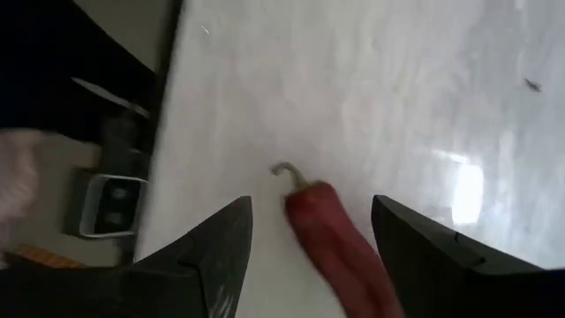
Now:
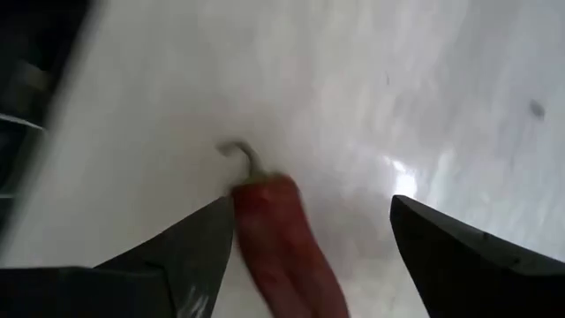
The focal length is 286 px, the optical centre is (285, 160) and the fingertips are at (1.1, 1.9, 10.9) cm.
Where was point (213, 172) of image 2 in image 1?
[269, 188]
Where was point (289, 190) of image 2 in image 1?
[327, 193]
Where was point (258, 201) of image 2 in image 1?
[305, 205]
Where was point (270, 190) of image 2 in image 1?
[313, 195]
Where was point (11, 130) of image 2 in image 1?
[129, 186]
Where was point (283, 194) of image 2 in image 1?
[323, 196]
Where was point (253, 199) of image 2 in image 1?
[301, 204]
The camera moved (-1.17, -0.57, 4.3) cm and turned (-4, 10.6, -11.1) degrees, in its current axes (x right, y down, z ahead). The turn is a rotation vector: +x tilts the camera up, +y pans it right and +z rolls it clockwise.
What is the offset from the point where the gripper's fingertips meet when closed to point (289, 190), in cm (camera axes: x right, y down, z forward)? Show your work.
In image 1: (327, 193)
Lens distortion: small
Without the rotation = (327, 193) rotated by (4, -10.6, 11.1) degrees = (269, 175)
Shift in x = 269 − 289 = -20 px
Pixels from centre = 269 − 285 = -16 px
Depth = (focal length × move right − pixels from centre × move ahead) / shift = (286 × (-1.17) − (-16) × 4.3) / (-20) = (-334.62 − (-68.8)) / (-20) = -265.82 / (-20) = 13.3 cm
Right of the camera = (x − centre x) × depth / focal length = (289 − 285) × 13.3 / 286 = 0.2 cm
Down from the camera = (y − centre y) × depth / focal length = (190 − 160) × 13.3 / 286 = 1.4 cm
From the fingertips = (right, down, depth) − fingertips = (0.2, 1.4, 13.3) − (1.1, 1.9, 10.9) = (-0.9, -0.5, 2.4) cm
Between the fingers? no
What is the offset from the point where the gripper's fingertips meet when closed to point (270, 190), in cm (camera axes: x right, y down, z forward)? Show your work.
In image 1: (313, 195)
Lens distortion: small, but the parallax is too slight for a reliable depth
Estimated depth ≈ 13.2 cm
Right of the camera = (x − centre x) × depth / focal length = (270 − 285) × 13.2 / 286 = -0.7 cm
Down from the camera = (y − centre y) × depth / focal length = (190 − 160) × 13.2 / 286 = 1.4 cm
From the fingertips = (right, down, depth) − fingertips = (-0.7, 1.4, 13.2) − (1.1, 1.9, 10.9) = (-1.8, -0.5, 2.3) cm
Between the fingers? no
